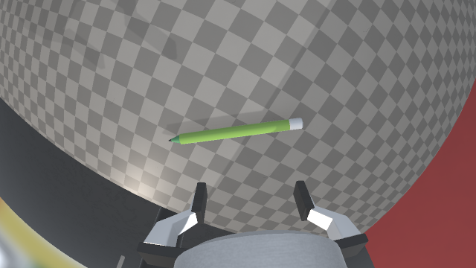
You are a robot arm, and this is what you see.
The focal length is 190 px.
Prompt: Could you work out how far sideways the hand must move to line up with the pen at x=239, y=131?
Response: 0.7 cm left

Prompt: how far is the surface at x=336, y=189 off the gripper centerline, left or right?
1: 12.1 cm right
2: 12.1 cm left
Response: 1

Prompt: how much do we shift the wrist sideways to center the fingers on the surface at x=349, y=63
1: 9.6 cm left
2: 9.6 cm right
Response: 2

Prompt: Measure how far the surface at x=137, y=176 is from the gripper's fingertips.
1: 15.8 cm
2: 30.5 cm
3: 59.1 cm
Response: 1

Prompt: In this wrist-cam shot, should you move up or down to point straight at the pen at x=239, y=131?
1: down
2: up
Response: 2

